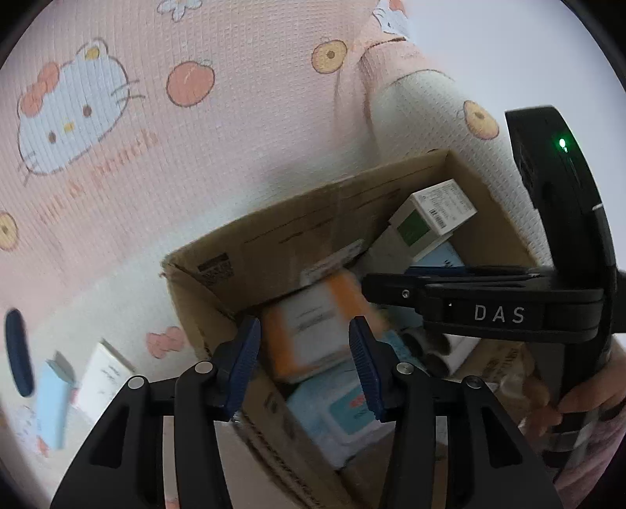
the surface at (157,309) camera distance ... 10.7 inches
distance camera to the surface at (162,351) ... 10.0 inches
the surface at (322,278) minus the surface at (443,401) depth ... 8.2 inches
depth at the surface at (320,55) ... 10.4 inches
distance the surface at (320,55) to the surface at (157,309) ... 17.2 inches
farther one between the surface at (181,235) and the surface at (414,372) ... The surface at (181,235)
